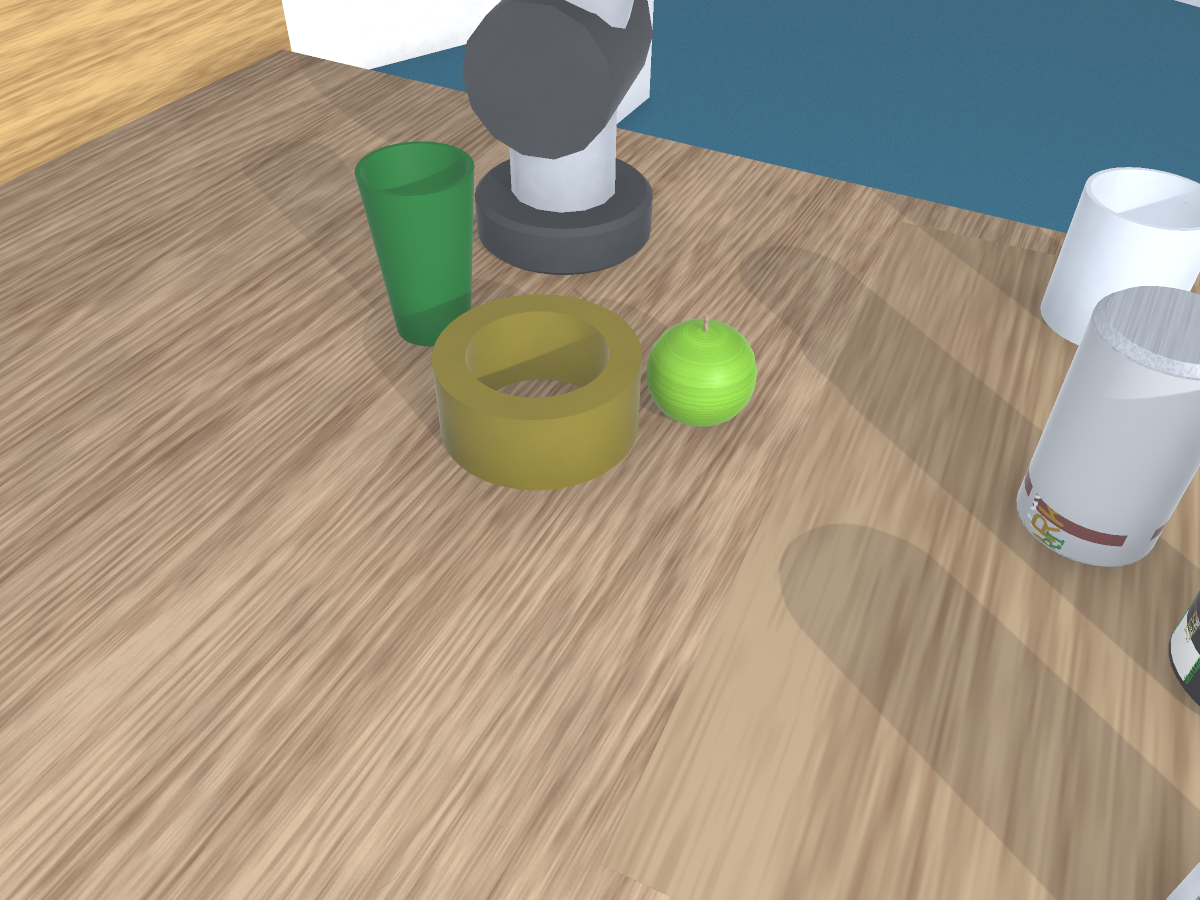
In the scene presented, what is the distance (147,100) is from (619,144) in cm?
40.6

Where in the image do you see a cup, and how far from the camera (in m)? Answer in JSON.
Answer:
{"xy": [421, 232], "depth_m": 0.546}

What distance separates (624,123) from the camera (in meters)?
2.335

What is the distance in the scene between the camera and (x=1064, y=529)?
1.545ft

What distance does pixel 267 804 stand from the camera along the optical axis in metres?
0.385

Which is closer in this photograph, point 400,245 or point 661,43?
point 400,245

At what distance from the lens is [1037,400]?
1.883 feet

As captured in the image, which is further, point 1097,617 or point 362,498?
point 362,498

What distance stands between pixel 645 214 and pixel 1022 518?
0.319 m

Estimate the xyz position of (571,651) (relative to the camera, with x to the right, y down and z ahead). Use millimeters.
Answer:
(-13, 89, 440)

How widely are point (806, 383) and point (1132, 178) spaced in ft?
0.796

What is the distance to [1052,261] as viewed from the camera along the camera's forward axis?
687 mm

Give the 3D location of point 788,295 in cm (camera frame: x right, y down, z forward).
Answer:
(12.4, -10.2, 65.3)

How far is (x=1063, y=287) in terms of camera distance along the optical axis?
610 millimetres

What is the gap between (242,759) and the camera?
399 mm

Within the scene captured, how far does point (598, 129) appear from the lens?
0.598 m

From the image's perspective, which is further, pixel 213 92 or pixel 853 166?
pixel 853 166

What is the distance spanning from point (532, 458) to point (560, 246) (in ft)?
0.667
